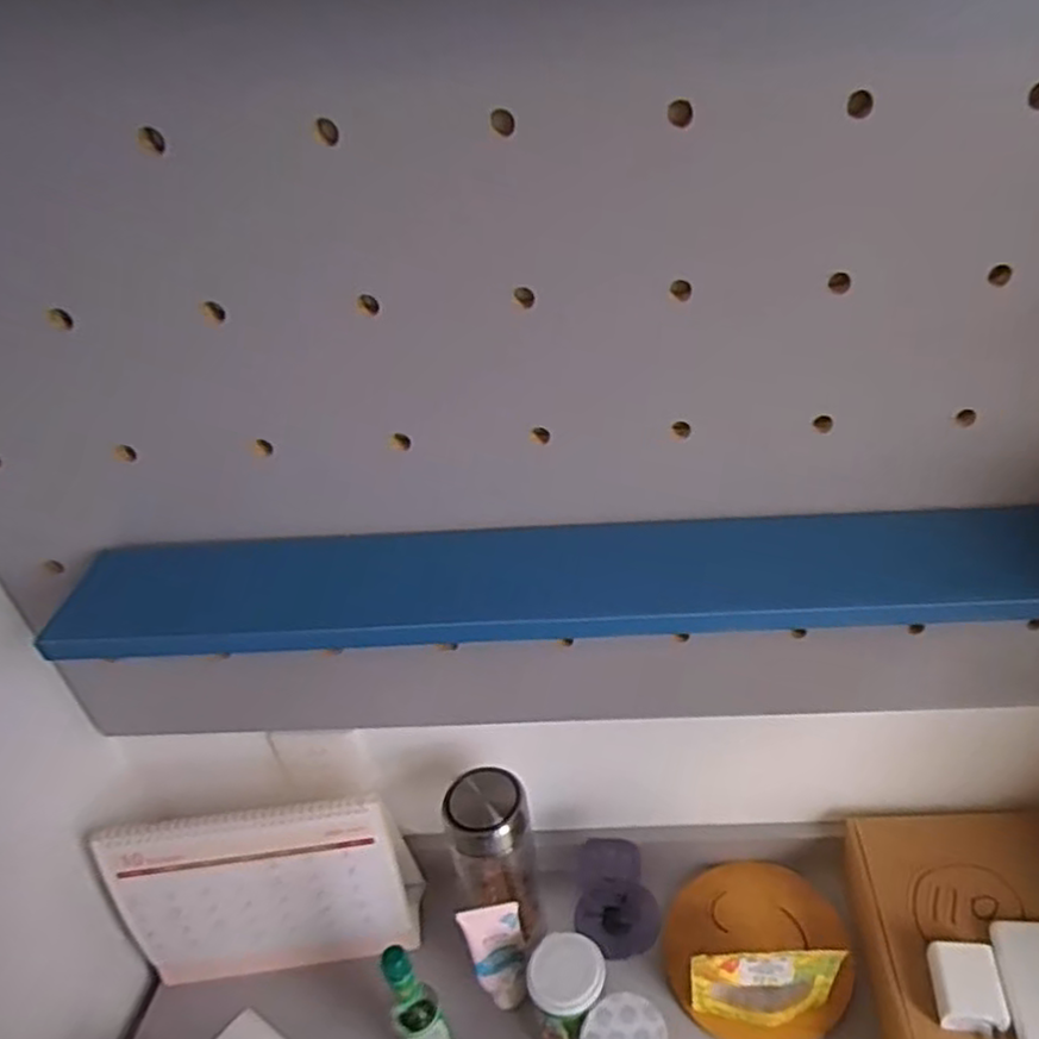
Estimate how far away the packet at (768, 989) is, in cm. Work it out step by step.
Endpoints: (690, 993), (833, 987)
Actual size ≈ 13.1 cm
Size in the image = √((833 − 690)² + (993 − 987)²) = 143 px
Focal length ≈ 790 px
Depth = focal length × actual size / size in the image = 790 × 13.1 / 143 = 72.4 cm
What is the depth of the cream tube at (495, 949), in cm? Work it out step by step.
Endpoints: (485, 906), (506, 1011)
Actual size ≈ 10.1 cm
Size in the image = √((506 − 485)² + (1011 − 906)²) = 107 px
Depth = focal length × actual size / size in the image = 790 × 10.1 / 107 = 74.6 cm
